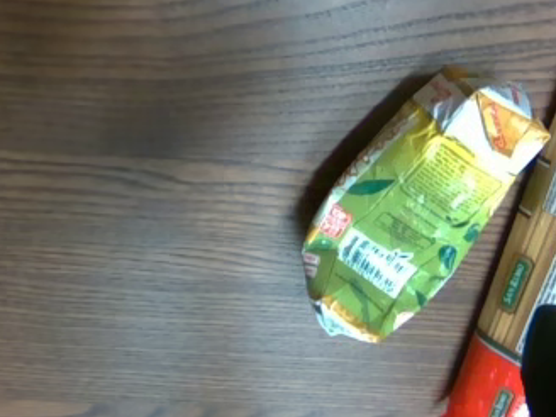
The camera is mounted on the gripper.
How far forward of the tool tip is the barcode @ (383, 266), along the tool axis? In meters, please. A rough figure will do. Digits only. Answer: 0.14
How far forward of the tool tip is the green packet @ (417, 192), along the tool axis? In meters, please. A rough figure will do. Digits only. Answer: 0.14
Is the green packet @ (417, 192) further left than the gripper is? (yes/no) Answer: No.
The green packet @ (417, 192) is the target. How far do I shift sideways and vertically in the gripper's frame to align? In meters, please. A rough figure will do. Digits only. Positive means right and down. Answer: (0.09, 0.06)
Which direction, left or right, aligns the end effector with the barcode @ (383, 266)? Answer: right
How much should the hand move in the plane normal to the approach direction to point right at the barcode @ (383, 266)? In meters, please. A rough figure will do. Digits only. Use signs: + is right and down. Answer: (0.08, 0.10)
